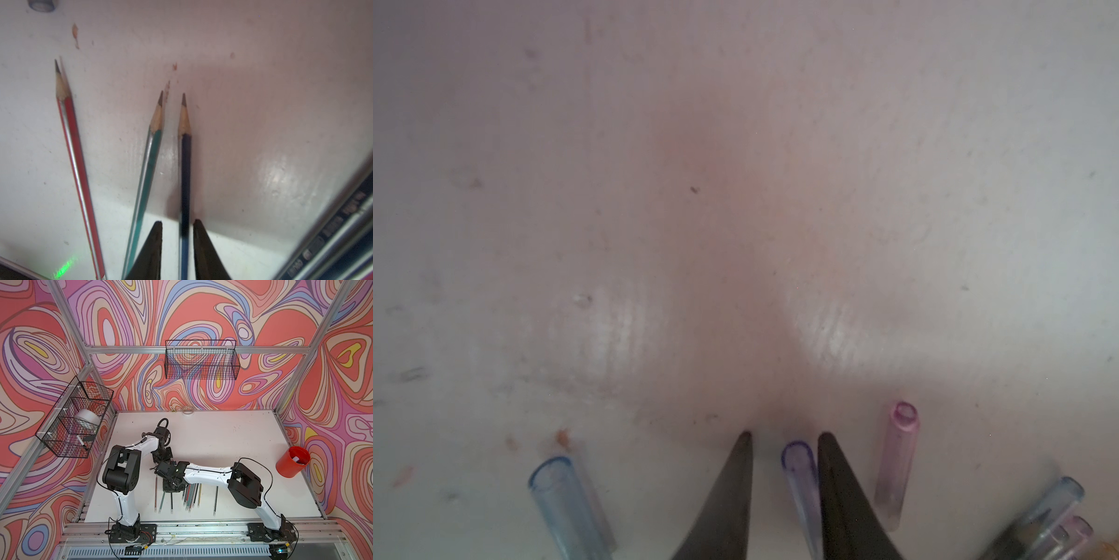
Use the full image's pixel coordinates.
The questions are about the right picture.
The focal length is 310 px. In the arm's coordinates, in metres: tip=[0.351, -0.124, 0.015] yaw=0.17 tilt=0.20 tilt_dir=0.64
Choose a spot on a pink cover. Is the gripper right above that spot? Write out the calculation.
Pink cover: at (898, 466)
Spot straight below the gripper: (784, 444)
Offset right in the picture ≈ 0.042 m
Offset up in the picture ≈ -0.018 m
Picture right, in the arm's axes = (cos(yaw), sin(yaw)) = (cos(0.17), sin(0.17)) = (0.986, 0.169)
Picture up, in the arm's axes = (-sin(yaw), cos(yaw)) = (-0.169, 0.986)
Move = offset right × picture right + offset up × picture up = 0.042 × (0.986, 0.169) + (-0.018) × (-0.169, 0.986) = (0.044, -0.011) m
New position = tip + move = (0.351, -0.124) + (0.044, -0.011) = (0.395, -0.135) m
Distance to move = √(0.044² + (-0.011)²) = 0.045 m
Lined up (within 0.02 m)? 0.045 ≥ 0.02, so no
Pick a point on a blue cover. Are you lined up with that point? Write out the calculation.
Blue cover: at (563, 504)
Spot straight below the gripper: (784, 444)
Offset right in the picture ≈ -0.063 m
Offset up in the picture ≈ -0.006 m
Picture right, in the arm's axes = (cos(yaw), sin(yaw)) = (cos(0.17), sin(0.17)) = (0.986, 0.169)
Picture up, in the arm's axes = (-sin(yaw), cos(yaw)) = (-0.169, 0.986)
Move = offset right × picture right + offset up × picture up = -0.063 × (0.986, 0.169) + (-0.006) × (-0.169, 0.986) = (-0.061, -0.017) m
New position = tip + move = (0.351, -0.124) + (-0.061, -0.017) = (0.290, -0.141) m
Distance to move = √((-0.061)² + (-0.017)²) = 0.063 m
Lined up (within 0.02 m)? 0.063 ≥ 0.02, so no
